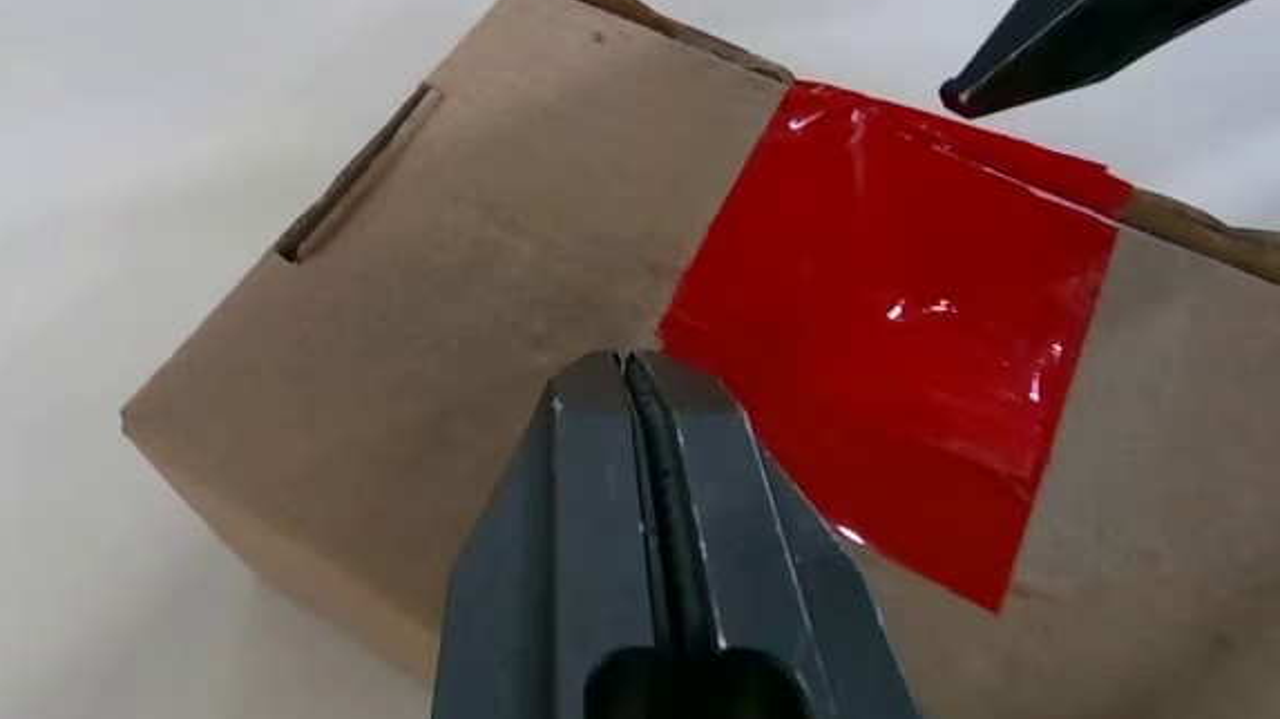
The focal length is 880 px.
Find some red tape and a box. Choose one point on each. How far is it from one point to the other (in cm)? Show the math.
Red tape: at (890, 286), depth ≈ 10.8 cm
Box: at (528, 211), depth ≈ 11.3 cm
Offset in the image plane ≈ 4.6 cm
Depth offset = 11.3 - 10.8 = 0.5 cm
Distance = √(offset in the image plane² + depth offset²) = √(4.6² + 0.5²) = 4.6 cm
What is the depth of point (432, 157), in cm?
11.7
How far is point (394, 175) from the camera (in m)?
0.12
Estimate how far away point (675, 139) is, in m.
0.12
